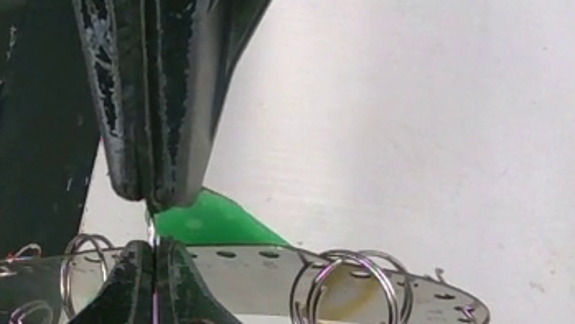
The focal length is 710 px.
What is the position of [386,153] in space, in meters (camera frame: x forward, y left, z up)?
(0.389, -0.050, 0.004)

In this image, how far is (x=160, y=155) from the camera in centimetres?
11.9

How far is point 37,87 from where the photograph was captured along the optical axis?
0.380 m

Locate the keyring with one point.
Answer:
[401, 313]

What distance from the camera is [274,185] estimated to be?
1.223 ft

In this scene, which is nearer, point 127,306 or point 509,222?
point 127,306

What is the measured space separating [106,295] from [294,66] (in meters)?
0.310

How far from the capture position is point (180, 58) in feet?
0.355

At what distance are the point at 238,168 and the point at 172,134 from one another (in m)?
0.259

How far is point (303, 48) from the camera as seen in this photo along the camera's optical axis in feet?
1.347

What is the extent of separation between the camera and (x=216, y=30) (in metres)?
0.120

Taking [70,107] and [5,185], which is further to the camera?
[70,107]

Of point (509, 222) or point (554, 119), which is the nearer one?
point (509, 222)

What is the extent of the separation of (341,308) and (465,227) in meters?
0.236

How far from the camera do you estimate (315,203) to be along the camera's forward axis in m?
0.371

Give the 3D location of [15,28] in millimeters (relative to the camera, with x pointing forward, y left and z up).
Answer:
(393, 157, 78)

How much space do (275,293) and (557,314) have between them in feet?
0.821

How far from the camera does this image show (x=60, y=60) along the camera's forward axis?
0.390m
